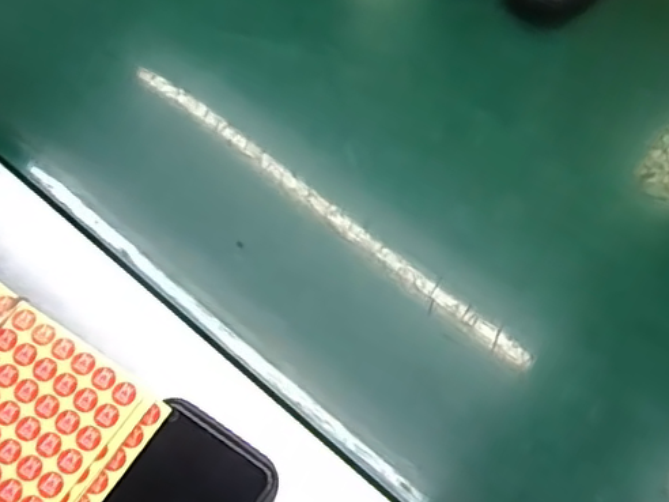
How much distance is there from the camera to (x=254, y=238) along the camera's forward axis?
0.49 m

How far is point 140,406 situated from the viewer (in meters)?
0.39

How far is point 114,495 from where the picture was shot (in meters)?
0.38

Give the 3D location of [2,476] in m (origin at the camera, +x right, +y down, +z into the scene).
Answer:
(-0.167, 0.113, 0.367)

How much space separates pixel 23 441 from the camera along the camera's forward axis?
1.234 feet

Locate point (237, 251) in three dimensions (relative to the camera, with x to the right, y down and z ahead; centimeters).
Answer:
(-6.5, 0.0, 49.0)

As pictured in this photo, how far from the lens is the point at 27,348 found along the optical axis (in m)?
0.40

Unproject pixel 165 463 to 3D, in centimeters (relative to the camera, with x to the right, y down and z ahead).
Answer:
(-9.0, 11.1, 39.0)

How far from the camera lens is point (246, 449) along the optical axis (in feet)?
1.32

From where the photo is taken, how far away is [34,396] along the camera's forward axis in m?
0.39

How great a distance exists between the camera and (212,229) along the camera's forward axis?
1.644 feet

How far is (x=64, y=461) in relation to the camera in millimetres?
374
